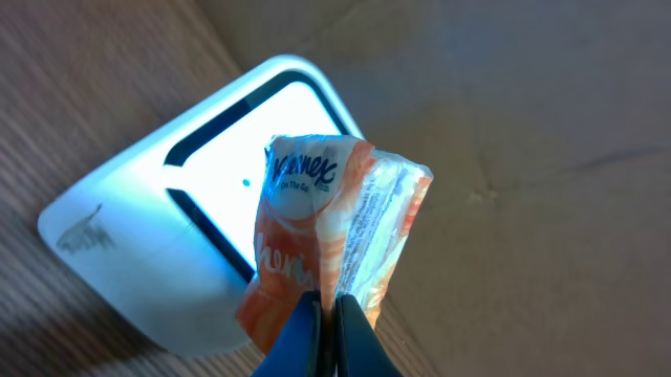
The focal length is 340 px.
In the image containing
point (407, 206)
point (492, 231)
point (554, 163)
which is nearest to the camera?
point (407, 206)

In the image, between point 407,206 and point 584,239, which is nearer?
point 407,206

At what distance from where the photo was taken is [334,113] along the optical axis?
16.5 cm

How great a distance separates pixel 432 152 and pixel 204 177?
16.4 cm

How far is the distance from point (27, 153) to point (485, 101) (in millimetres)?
236

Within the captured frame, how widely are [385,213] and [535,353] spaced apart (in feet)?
0.948

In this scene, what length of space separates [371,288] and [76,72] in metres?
0.174

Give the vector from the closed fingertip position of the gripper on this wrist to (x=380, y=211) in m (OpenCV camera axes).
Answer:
(0.014, -0.028, 0.003)

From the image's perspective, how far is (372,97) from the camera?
0.239 meters

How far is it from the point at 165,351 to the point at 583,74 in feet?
0.839

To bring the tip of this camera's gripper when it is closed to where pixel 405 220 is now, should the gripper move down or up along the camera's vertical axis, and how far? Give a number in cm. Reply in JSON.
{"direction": "up", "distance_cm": 2.4}

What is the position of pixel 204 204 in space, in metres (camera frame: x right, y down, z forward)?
(-0.048, 0.007, 0.128)

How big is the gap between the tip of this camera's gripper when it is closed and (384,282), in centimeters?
2.2

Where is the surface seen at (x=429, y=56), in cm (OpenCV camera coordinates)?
(6.0, -8.1, 20.9)

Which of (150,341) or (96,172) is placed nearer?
(96,172)

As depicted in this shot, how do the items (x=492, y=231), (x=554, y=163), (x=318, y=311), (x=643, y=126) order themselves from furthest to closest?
(x=492, y=231), (x=554, y=163), (x=643, y=126), (x=318, y=311)

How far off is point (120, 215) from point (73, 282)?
0.047m

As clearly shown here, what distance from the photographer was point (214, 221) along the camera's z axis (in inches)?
5.14

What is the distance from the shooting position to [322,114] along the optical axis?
161mm

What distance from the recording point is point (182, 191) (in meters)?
0.125

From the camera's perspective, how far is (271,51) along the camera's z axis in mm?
253

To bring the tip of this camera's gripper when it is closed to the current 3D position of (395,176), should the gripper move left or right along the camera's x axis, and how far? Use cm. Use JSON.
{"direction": "right", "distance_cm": 1.8}

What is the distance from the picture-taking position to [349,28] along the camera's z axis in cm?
22.1

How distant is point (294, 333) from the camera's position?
0.069 meters

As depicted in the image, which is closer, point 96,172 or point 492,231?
point 96,172

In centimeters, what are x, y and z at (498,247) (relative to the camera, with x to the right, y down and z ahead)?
(12.6, 4.6, 25.7)

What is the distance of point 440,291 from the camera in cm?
30.4
